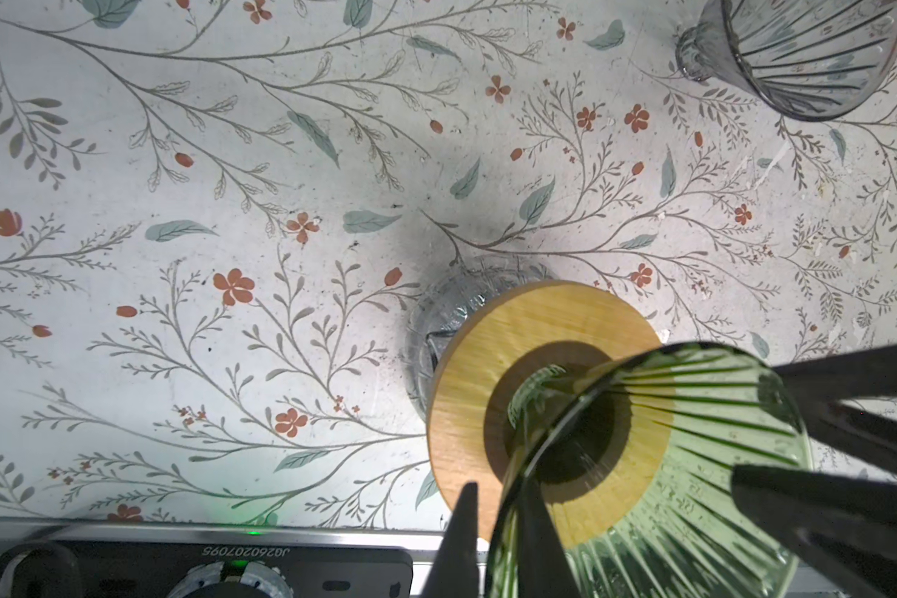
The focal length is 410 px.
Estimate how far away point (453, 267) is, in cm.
24.7
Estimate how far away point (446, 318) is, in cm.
24.9
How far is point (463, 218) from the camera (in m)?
0.245
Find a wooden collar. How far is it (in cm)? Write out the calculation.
Pixel: (500, 350)
Endpoints: (435, 478), (600, 290)
Size in the image = √((600 - 435)² + (478 - 290)²) = 250 px
Physical size ≈ 8.7 cm
Depth = focal length × physical size / size in the image = 410 × 8.7 / 250 = 14.3 cm
